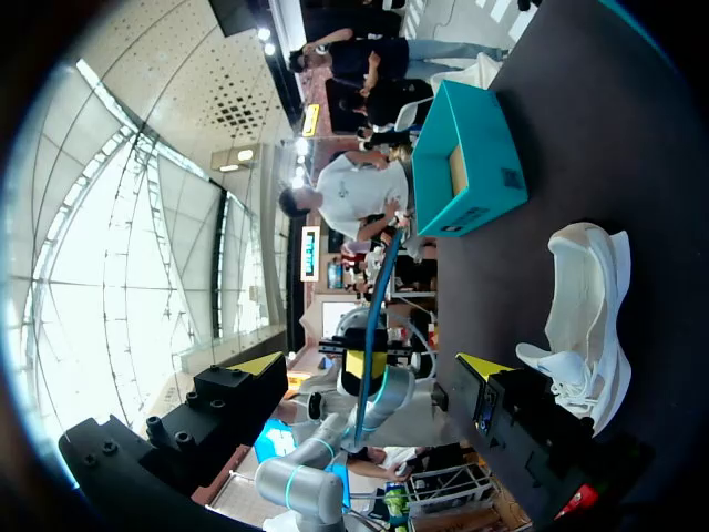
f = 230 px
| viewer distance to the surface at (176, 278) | 371cm |
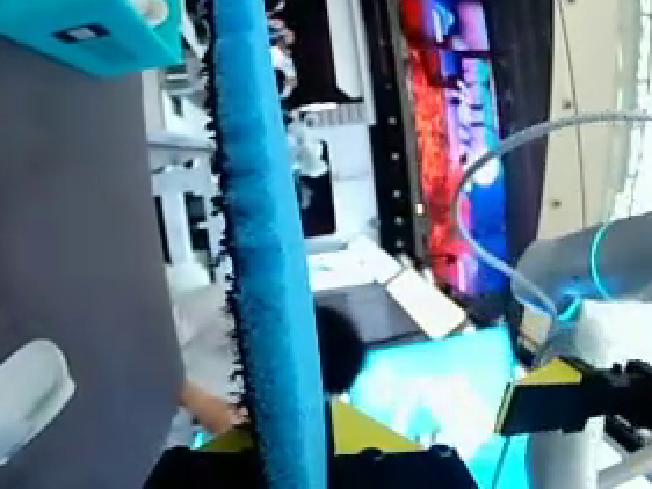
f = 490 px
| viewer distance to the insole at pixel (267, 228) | 5cm |
